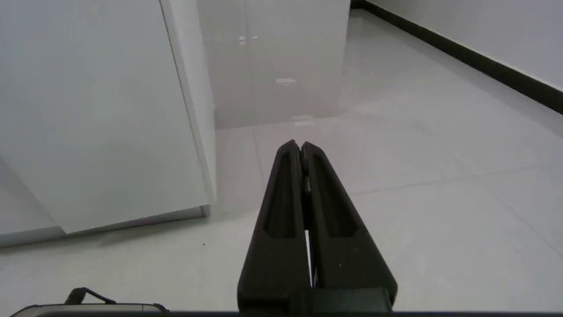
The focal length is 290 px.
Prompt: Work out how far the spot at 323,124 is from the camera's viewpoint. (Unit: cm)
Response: 125.3 centimeters.

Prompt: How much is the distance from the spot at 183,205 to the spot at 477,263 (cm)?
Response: 80.4 centimeters.

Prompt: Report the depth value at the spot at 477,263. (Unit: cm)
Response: 76.2 centimeters.

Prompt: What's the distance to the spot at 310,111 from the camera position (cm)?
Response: 137.7 centimeters.

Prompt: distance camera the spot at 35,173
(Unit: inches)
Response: 25.9 inches.

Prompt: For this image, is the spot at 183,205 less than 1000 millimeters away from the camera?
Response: Yes.

